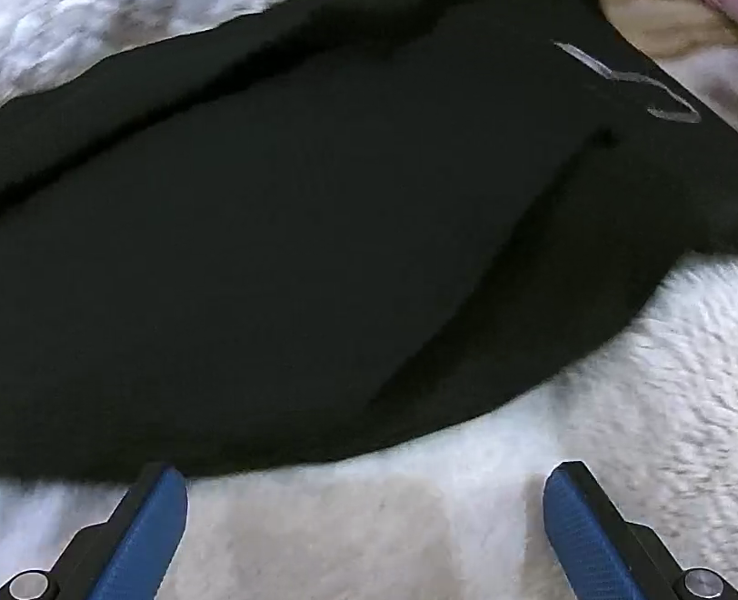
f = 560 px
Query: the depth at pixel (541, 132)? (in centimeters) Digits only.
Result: 15.2
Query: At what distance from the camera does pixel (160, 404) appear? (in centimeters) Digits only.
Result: 14.8
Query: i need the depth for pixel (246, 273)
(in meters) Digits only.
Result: 0.172
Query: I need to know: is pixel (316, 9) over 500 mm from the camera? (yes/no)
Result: no
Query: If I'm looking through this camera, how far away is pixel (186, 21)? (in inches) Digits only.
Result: 15.4
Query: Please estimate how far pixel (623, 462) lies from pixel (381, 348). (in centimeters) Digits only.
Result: 6.5
